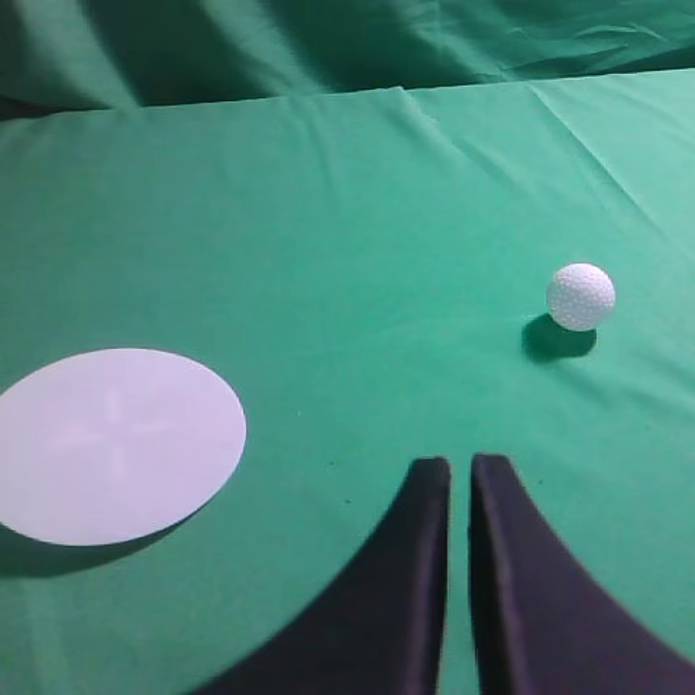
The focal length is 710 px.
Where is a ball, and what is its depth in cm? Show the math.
Location: (581, 297)
Endpoints: (546, 299), (616, 299)
Size in the image = 616 - 546 = 70 px
Real size ≈ 3.9 cm
Depth = focal length * real size / size in the image = 710 * 3.9 / 70 = 39.6 cm
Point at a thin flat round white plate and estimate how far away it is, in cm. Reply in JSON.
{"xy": [112, 445], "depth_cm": 33.6}
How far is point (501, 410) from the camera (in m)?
0.372
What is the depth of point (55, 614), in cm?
27.9
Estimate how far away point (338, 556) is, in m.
0.303
